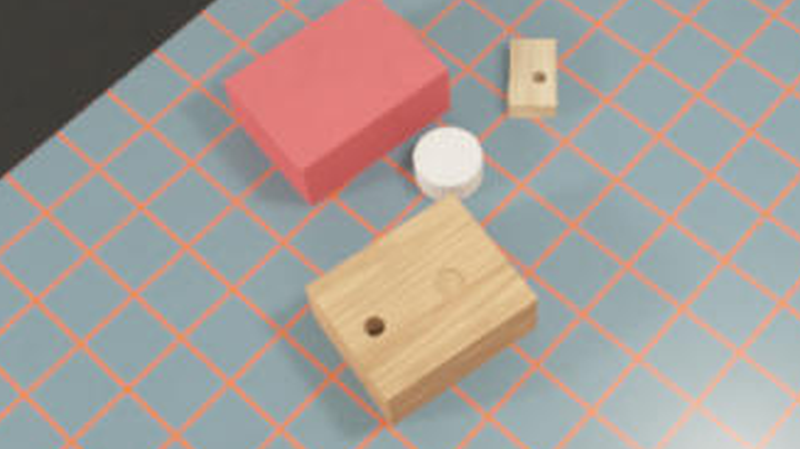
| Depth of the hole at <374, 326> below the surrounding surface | 0.02 m |
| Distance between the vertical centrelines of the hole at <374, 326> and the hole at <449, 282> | 0.06 m |
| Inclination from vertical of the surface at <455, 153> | 90° |
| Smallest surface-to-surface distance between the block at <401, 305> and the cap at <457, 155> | 0.02 m |
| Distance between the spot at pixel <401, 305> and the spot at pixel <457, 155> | 0.14 m |
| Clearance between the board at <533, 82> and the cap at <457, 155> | 0.04 m |
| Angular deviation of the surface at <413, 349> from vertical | 90° |
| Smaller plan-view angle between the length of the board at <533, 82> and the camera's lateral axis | 88° |
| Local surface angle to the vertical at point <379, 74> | 90° |
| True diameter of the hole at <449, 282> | 0.02 m |
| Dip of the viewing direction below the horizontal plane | 63° |
